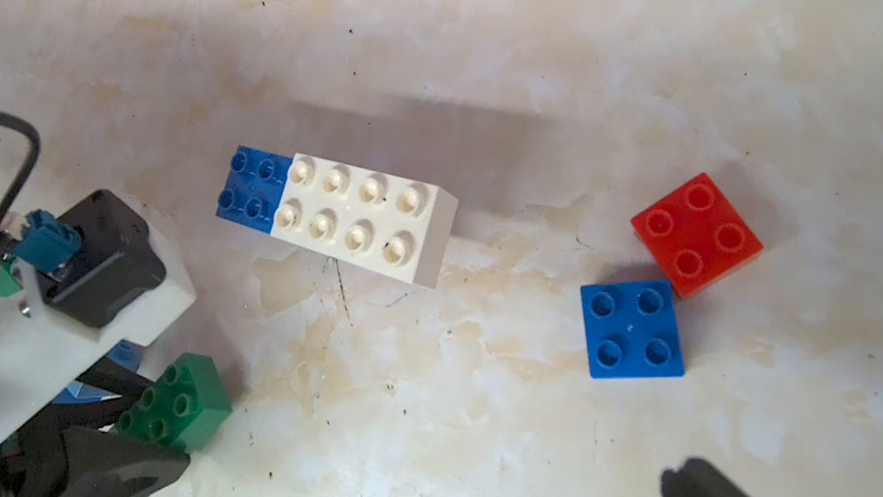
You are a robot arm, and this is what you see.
To drag the green brick near x=183, y=407 away from the centre of the photo, which way should it be pulled, left or right?
Options: left | right
Answer: left
If the green brick near x=183, y=407 and the blue square brick near x=624, y=309 traded places in a tray, with the green brick near x=183, y=407 moving to where the blue square brick near x=624, y=309 is, which way in the image would the green brick near x=183, y=407 move, left or right?
Options: right | left
Answer: right
